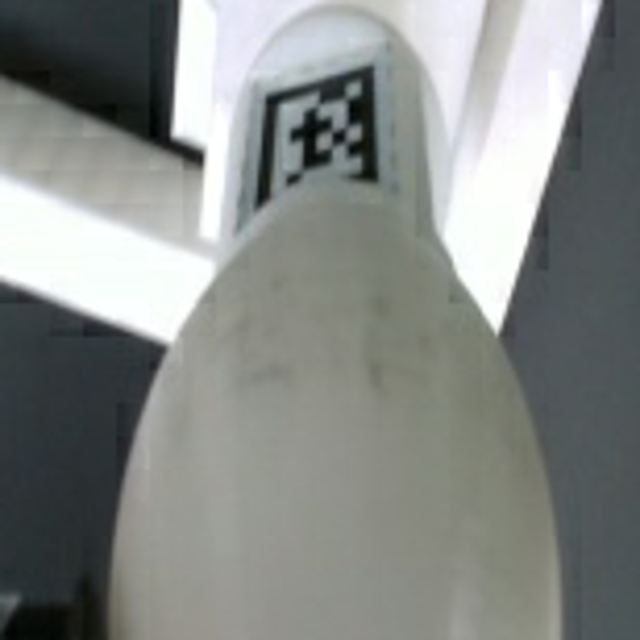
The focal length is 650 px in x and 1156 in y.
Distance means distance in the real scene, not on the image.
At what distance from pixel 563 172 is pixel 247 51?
0.12 meters

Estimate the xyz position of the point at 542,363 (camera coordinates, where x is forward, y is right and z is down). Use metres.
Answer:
(0.247, 0.085, 0.009)

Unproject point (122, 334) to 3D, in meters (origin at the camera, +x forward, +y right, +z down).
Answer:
(0.242, -0.071, 0.003)

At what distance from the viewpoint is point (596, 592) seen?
0.29 meters

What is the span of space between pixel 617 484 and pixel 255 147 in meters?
0.21

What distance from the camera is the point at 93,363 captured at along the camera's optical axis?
0.810 feet

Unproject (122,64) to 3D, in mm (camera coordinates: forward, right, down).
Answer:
(208, -61, -45)

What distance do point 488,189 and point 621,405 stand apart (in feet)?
0.34

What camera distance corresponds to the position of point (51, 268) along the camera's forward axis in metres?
0.20

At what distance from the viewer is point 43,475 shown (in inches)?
10.45

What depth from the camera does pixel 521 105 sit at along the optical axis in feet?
0.58

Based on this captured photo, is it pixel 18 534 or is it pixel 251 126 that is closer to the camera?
pixel 251 126

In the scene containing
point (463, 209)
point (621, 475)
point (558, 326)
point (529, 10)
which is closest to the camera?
point (529, 10)

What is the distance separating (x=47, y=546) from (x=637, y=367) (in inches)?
9.42

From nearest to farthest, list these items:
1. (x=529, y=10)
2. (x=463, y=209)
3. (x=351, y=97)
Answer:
(x=351, y=97), (x=529, y=10), (x=463, y=209)

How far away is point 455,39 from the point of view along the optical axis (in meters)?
0.14

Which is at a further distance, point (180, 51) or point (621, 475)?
point (621, 475)

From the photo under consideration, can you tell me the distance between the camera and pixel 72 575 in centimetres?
28.4

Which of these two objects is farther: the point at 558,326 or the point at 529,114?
the point at 558,326

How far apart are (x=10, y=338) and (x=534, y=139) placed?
0.607 feet

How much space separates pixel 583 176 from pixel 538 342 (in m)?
0.04

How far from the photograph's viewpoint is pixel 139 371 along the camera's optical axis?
249 mm

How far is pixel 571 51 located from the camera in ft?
0.57
